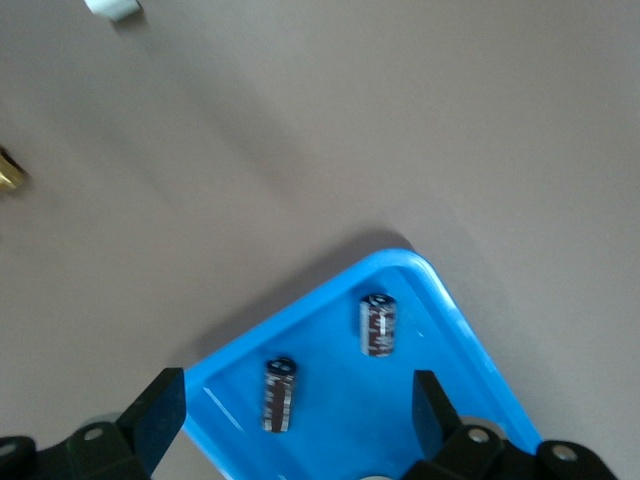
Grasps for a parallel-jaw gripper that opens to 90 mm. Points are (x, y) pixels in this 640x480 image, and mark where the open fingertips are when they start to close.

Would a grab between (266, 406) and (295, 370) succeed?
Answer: No

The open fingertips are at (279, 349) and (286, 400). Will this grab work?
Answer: No

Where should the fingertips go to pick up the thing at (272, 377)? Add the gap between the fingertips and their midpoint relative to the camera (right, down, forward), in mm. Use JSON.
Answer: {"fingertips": [[255, 386], [306, 390]], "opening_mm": 48, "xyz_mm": [-39, 134, 360]}

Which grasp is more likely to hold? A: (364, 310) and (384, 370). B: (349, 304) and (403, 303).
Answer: B

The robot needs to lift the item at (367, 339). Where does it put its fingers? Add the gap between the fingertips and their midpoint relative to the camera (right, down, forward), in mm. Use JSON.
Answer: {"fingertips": [[348, 319], [403, 317]], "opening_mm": 48, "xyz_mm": [46, 65, 340]}

